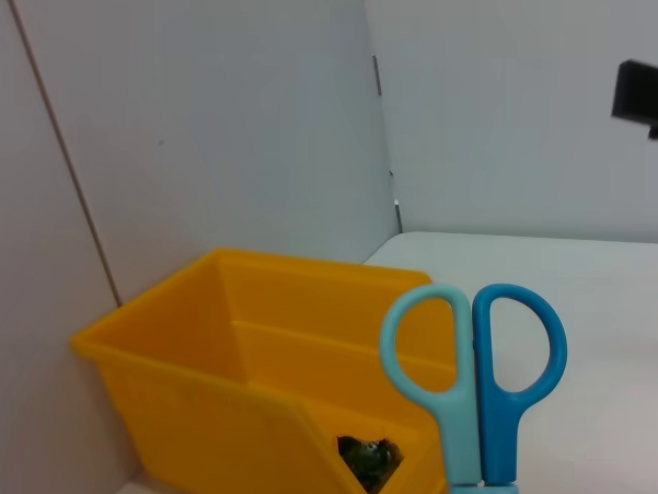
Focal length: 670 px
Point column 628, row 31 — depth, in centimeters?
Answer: 59.3 cm
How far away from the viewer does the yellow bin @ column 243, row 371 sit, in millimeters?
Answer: 535 mm
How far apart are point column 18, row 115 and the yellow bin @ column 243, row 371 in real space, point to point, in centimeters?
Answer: 25.6 cm
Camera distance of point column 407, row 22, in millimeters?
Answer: 688 mm
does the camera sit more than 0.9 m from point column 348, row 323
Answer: No
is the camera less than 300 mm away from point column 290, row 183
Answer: No
